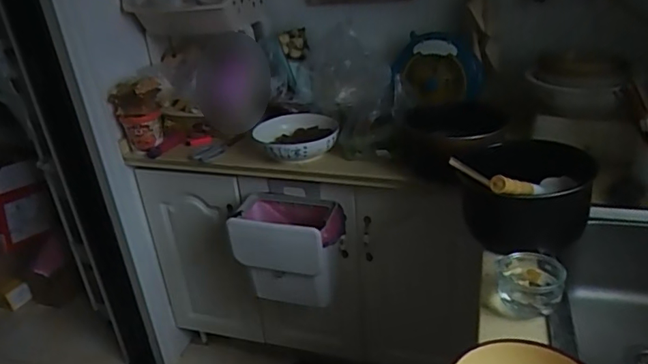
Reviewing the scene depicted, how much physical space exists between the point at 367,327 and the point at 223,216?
1.752 feet

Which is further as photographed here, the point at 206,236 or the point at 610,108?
the point at 206,236

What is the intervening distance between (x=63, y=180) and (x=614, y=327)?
1.43 m

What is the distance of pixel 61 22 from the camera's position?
118.1cm

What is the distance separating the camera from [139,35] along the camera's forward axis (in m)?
1.41

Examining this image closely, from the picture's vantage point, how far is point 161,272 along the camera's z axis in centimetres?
165.7

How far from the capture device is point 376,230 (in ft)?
4.37

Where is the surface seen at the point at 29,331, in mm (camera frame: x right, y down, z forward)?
(-1134, 577, 1941)

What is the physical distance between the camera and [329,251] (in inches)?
48.58

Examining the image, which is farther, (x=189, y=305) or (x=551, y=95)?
(x=189, y=305)

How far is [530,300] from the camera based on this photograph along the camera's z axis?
739 millimetres

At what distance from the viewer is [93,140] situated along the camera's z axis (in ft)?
4.45

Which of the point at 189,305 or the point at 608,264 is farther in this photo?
the point at 189,305

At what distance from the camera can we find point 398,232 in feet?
4.25

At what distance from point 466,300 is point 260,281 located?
1.754 ft

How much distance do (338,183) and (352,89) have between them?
0.32 metres

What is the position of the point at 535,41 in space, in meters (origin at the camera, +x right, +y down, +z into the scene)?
(0.562, -0.375, 1.340)

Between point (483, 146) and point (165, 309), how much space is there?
1.19m

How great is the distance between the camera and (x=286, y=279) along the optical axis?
129.8 cm

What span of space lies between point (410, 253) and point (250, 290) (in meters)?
0.54

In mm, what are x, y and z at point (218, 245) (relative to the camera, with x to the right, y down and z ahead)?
(-320, 194, 1531)

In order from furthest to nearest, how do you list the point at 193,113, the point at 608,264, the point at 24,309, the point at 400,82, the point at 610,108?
the point at 24,309
the point at 193,113
the point at 400,82
the point at 610,108
the point at 608,264

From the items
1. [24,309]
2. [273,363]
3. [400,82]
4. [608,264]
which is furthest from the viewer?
[24,309]
